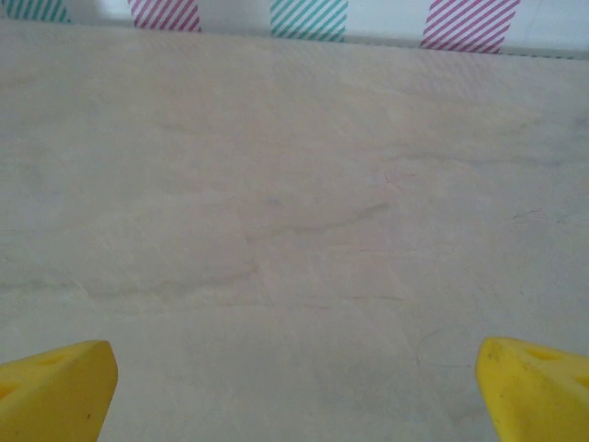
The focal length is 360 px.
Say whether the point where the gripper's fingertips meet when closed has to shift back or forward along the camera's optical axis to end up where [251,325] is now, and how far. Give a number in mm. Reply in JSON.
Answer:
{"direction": "forward", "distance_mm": 90}

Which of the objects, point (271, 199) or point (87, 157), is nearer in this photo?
point (271, 199)

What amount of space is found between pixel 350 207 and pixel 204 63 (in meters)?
0.237

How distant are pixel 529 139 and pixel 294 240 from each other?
8.46 inches

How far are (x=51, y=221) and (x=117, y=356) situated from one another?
4.30 inches

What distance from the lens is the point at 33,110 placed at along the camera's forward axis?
0.311 meters

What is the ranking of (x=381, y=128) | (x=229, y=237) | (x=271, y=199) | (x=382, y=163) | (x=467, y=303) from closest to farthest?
1. (x=467, y=303)
2. (x=229, y=237)
3. (x=271, y=199)
4. (x=382, y=163)
5. (x=381, y=128)

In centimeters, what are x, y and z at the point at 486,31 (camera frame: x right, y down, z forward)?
(21.7, -21.0, 39.5)

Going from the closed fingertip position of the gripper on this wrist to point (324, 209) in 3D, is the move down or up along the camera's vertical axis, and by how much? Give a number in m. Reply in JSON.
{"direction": "up", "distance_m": 0.043}

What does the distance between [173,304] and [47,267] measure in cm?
8.1

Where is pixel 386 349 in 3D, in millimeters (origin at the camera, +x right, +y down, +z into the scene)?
(47, 62, 175)

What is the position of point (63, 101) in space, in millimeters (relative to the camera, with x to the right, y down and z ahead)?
(-203, -108, 321)

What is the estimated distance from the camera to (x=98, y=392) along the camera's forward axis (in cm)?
8.5

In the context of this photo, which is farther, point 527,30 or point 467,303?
point 527,30

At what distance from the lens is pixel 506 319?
0.186 metres

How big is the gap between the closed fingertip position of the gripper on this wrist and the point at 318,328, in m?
0.092

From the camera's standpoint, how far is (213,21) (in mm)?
433

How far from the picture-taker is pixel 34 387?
67 millimetres

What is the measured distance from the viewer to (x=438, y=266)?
0.677 feet

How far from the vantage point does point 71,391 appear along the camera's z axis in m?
0.076

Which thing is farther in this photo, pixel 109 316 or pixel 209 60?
pixel 209 60

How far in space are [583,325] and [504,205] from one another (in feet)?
0.277

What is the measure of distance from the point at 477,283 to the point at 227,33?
1.316 ft

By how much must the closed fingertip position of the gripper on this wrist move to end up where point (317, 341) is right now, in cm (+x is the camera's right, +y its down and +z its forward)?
(1.2, 2.3, 8.5)

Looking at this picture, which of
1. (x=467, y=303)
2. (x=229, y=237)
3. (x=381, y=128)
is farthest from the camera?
(x=381, y=128)

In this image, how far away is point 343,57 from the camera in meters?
0.377

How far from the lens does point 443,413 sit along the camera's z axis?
156 millimetres
